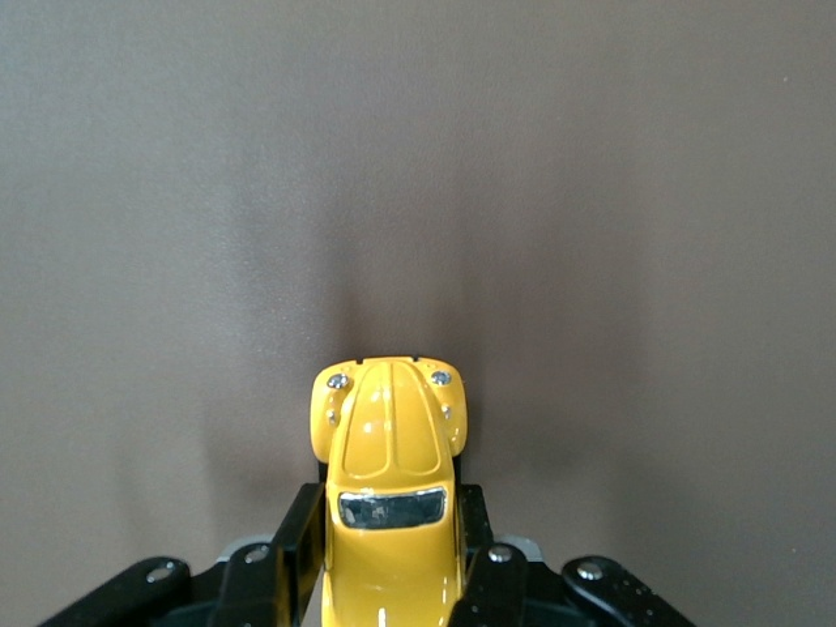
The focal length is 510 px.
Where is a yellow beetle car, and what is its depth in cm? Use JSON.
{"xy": [387, 414], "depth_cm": 14.4}
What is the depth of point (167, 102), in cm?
15.6
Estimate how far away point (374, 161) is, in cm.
16.4
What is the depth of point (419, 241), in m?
0.168
